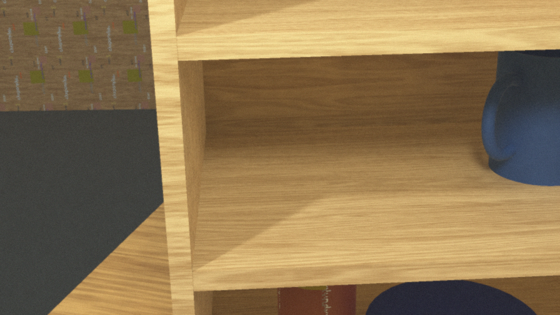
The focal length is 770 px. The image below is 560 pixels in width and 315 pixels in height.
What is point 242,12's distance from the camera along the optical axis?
497 millimetres

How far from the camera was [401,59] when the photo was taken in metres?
0.72

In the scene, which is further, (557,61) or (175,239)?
(557,61)

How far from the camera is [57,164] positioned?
2.81 metres

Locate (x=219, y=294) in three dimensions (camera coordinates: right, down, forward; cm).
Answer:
(-5.9, 13.3, 75.1)

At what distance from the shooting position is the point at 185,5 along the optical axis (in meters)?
0.52

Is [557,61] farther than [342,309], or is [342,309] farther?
[342,309]

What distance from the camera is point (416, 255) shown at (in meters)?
0.51

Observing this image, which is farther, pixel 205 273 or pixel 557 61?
pixel 557 61

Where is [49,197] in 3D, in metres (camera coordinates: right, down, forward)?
(-0.762, 0.133, 2.540)

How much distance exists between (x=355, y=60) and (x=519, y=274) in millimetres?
287

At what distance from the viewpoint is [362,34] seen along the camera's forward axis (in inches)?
17.31

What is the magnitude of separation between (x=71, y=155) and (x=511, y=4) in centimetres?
256.4

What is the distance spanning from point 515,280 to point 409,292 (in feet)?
0.40

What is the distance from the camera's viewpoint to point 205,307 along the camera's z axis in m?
0.63

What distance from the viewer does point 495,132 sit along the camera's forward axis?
0.62 metres

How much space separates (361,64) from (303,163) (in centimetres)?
12.6
